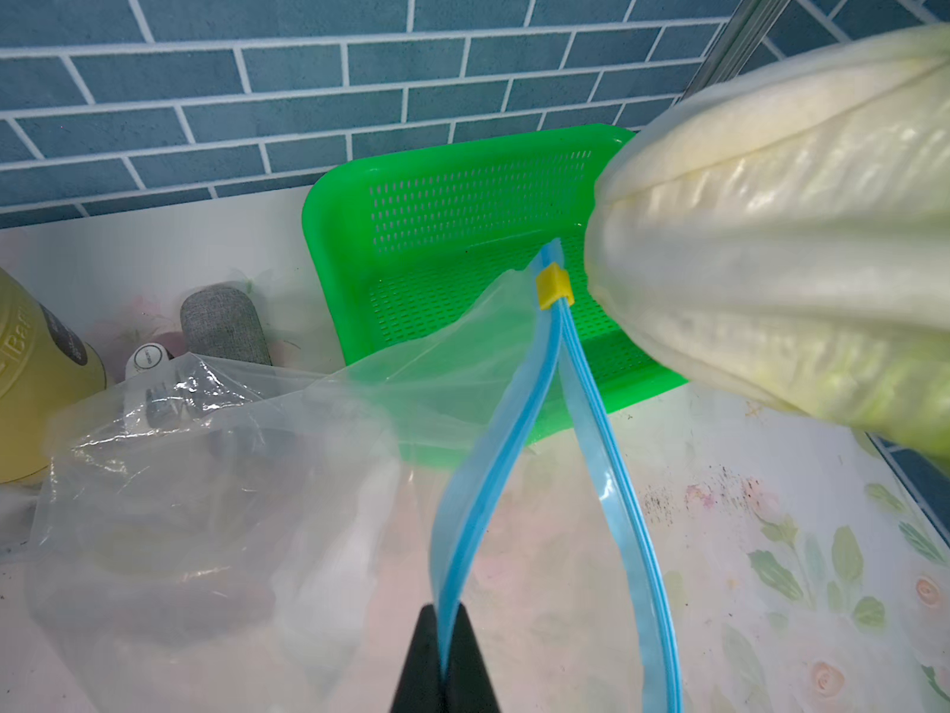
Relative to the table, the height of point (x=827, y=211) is 29 centimeters.
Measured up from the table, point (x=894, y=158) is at 30 centimeters.
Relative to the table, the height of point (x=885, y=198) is 29 centimeters.
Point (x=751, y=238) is 28 centimeters above the table.
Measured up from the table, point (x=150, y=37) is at 14 centimeters.
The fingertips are 24 centimeters off the table.
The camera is 35 centimeters above the table.
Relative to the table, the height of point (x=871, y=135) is 30 centimeters.
